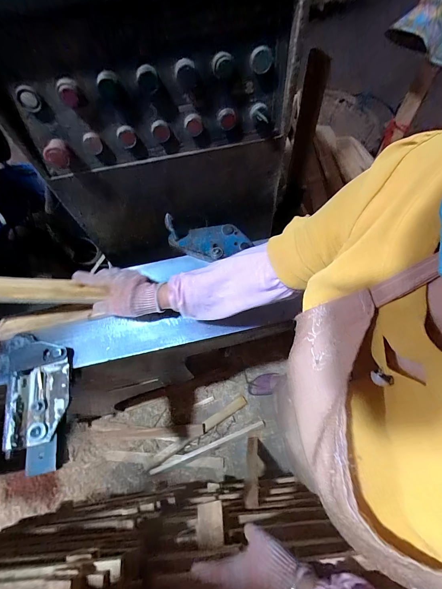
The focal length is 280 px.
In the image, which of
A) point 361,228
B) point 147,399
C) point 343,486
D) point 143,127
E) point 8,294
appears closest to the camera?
point 343,486

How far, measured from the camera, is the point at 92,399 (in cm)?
120.2

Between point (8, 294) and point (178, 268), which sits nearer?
point (8, 294)

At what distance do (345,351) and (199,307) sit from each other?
310 mm

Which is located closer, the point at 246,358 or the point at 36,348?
the point at 36,348

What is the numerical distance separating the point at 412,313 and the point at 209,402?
117.2 centimetres

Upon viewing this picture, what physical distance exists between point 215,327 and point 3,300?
0.392 m

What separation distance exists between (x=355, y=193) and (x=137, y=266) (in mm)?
490

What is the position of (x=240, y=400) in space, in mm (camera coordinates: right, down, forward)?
(90, 480, 1255)

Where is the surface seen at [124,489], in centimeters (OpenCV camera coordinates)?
(-39.3, 79.7, 113.7)

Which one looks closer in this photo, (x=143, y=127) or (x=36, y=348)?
(x=143, y=127)

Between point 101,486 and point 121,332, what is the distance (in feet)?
3.050

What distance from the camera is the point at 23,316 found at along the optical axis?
0.616 m

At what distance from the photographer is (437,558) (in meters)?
0.165

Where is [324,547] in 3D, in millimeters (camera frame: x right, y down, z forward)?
(190, 464, 500)

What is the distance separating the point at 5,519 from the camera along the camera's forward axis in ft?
3.559

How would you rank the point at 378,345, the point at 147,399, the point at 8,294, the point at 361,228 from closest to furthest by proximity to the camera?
the point at 378,345 < the point at 361,228 < the point at 8,294 < the point at 147,399

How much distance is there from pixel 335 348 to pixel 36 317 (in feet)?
2.022

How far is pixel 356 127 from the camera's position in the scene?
1555 mm

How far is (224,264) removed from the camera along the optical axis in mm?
465

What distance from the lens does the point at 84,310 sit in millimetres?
622

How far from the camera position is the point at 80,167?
0.497 m

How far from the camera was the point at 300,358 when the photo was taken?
0.977ft
